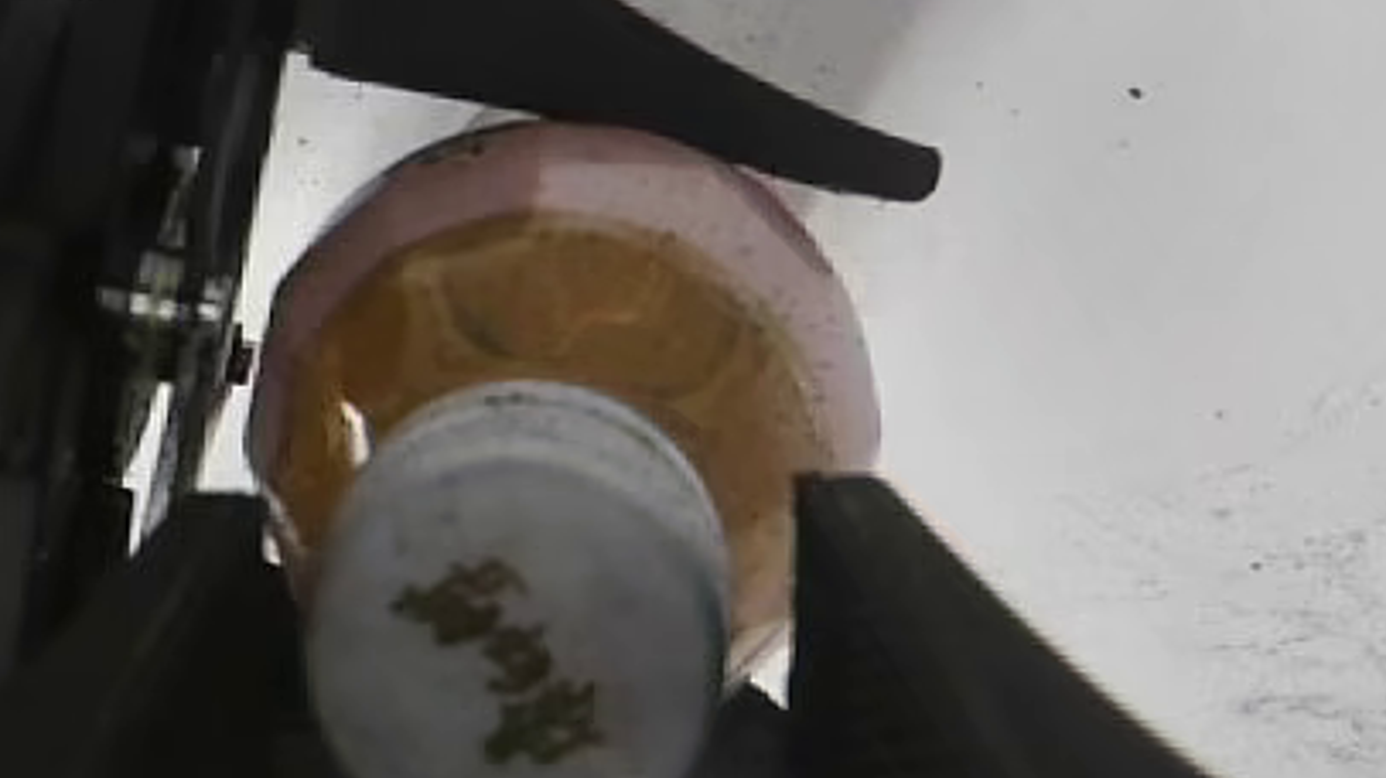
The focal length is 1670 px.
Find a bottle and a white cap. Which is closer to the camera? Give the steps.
Bottle: at (445, 353), depth ≈ 13.9 cm
White cap: at (520, 581), depth ≈ 10.4 cm
Depths: 10.4 < 13.9
Answer: white cap
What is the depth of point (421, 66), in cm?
16.2
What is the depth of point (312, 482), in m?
0.143
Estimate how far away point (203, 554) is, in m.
0.104
